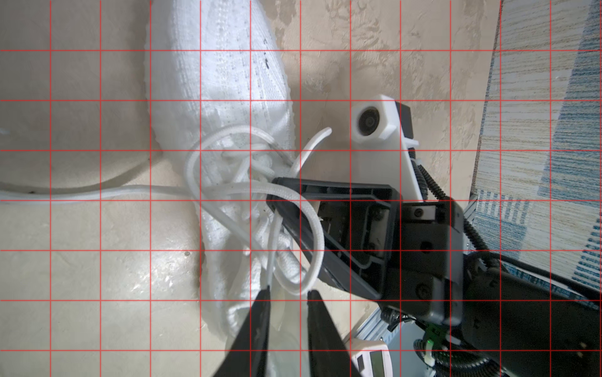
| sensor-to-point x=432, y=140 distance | 14 in |
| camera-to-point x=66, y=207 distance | 5 in |
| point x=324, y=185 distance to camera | 5 in |
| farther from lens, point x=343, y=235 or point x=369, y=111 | point x=369, y=111 |
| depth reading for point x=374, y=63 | 9 in |
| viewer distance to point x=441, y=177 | 16 in |
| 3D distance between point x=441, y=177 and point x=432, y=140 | 4 in |
